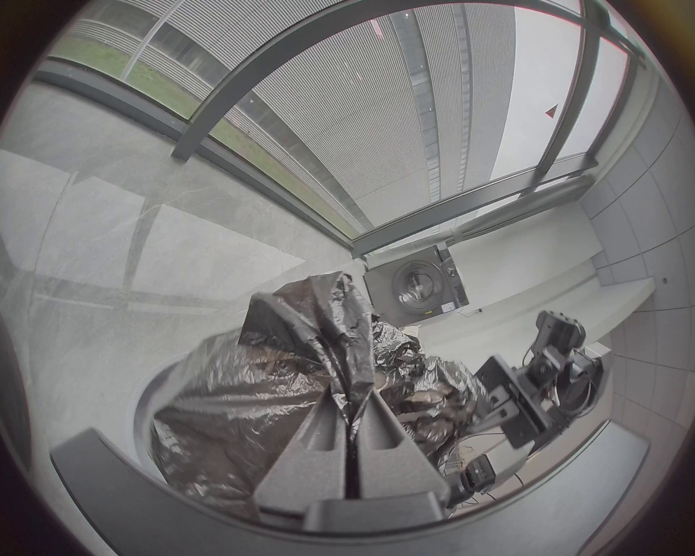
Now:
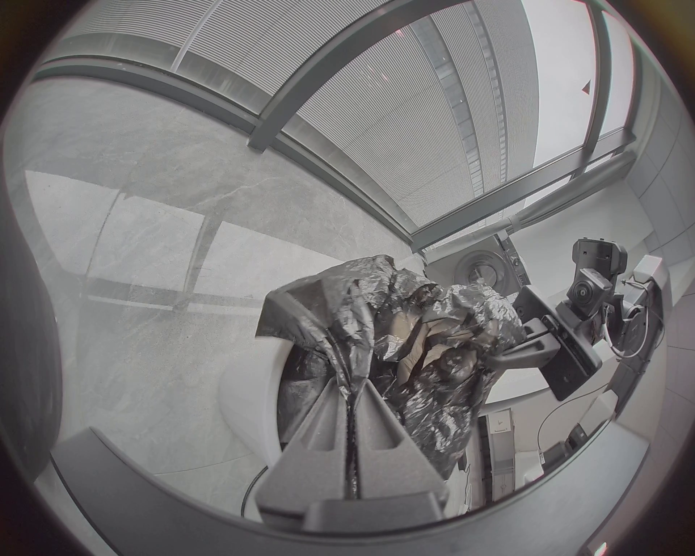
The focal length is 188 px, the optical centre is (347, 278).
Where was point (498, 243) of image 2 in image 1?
[437, 253]
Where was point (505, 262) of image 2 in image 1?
[442, 273]
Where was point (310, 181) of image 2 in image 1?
[236, 189]
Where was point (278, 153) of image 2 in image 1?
[204, 160]
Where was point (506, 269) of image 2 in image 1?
[443, 280]
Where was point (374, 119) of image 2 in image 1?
[308, 127]
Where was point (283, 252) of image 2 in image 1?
[191, 272]
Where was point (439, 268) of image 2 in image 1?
[378, 272]
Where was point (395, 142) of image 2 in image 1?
[331, 150]
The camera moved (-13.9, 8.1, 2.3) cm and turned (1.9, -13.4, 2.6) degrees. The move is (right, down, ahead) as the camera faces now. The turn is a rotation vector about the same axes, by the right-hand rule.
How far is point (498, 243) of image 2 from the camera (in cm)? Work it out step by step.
Match in image 1: (437, 253)
Lens distortion: too large to triangulate
Depth ≈ 122.5 cm
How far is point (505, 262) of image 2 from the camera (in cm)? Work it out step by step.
Match in image 1: (442, 273)
Lens distortion: too large to triangulate
Depth ≈ 118.6 cm
